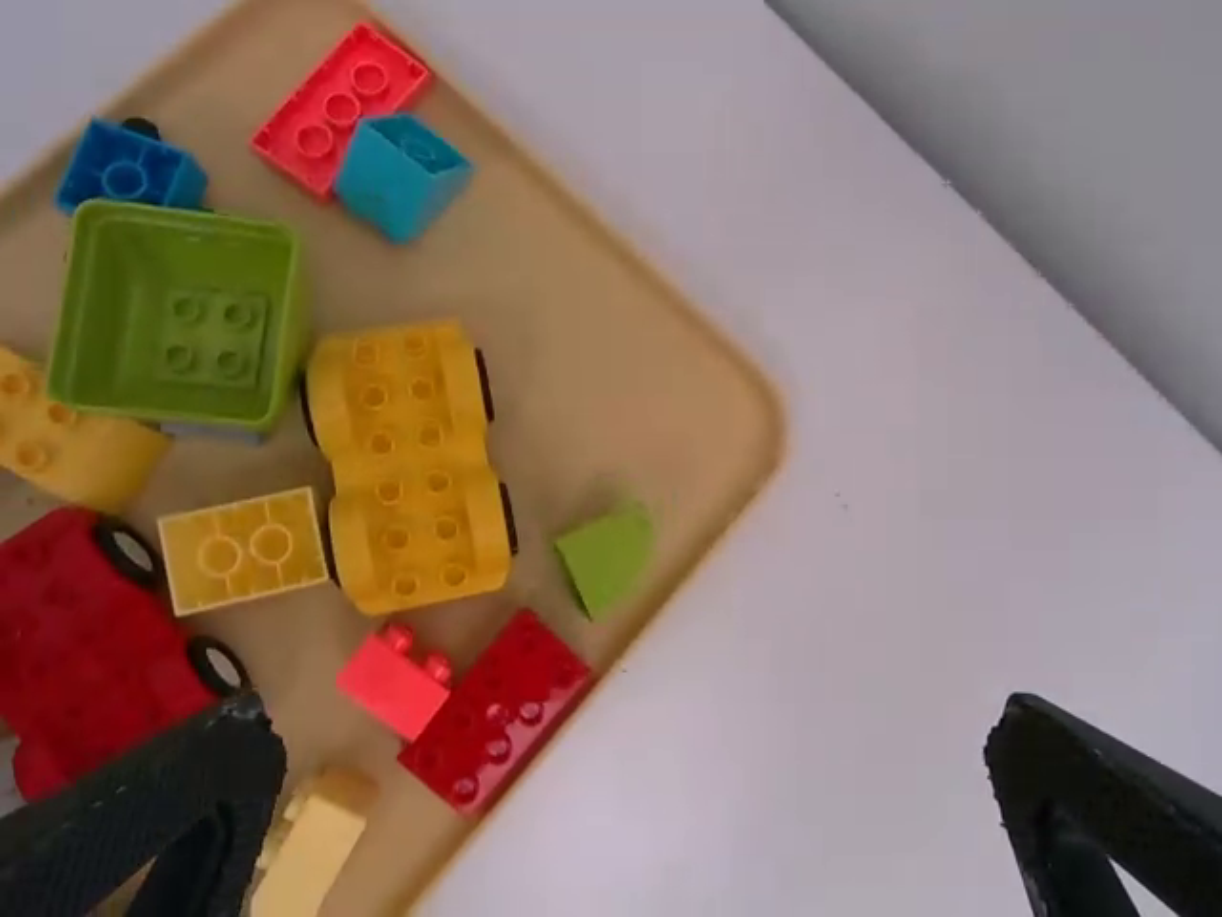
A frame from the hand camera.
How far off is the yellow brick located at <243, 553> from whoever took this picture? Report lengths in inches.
around 9.5 inches
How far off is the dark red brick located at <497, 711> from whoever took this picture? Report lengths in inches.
around 10.0 inches
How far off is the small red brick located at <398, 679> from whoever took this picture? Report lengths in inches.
around 9.3 inches
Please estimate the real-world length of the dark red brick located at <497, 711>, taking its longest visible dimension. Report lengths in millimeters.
around 64 millimeters
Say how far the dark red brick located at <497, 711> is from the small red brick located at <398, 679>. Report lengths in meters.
around 0.036 meters
